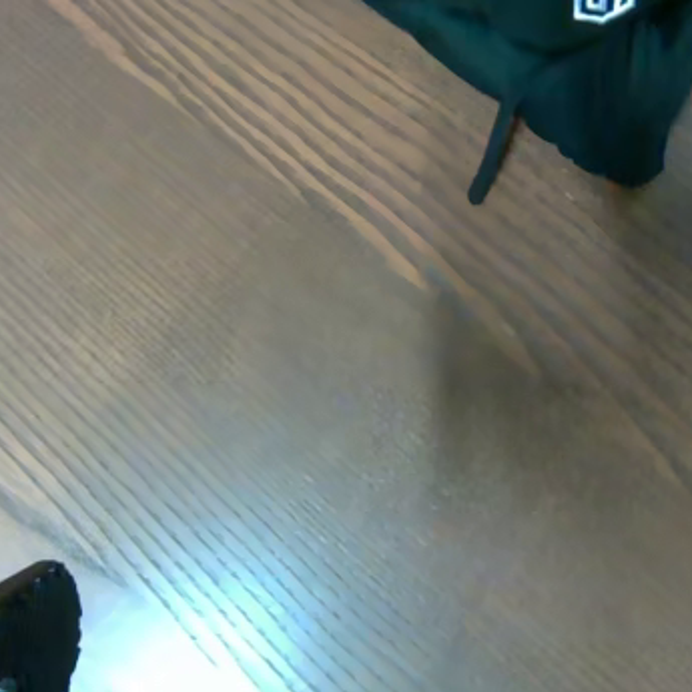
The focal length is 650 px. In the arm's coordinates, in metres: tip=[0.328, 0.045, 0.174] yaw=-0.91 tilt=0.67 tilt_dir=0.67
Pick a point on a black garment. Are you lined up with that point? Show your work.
Black garment: at (584, 71)
Where the gripper would land, going straight down: (374, 534)
Offset right in the picture ≈ 0.082 m
Offset up in the picture ≈ 0.181 m
Picture right, in the arm's axes = (cos(yaw), sin(yaw)) = (cos(-0.91), sin(-0.91)) = (0.614, -0.790)
Picture up, in the arm's axes = (-sin(yaw), cos(yaw)) = (0.790, 0.614)
Move = offset right · picture right + offset up · picture up = 0.082 · (0.614, -0.790) + 0.181 · (0.790, 0.614) = (0.193, 0.046) m
Goal = tip + move = (0.328, 0.045) + (0.193, 0.046) = (0.521, 0.091) m
Length of the move = √(0.193² + 0.046²) = 0.198 m
Lined up (within 0.02 m)? 0.198 ≥ 0.02, so no
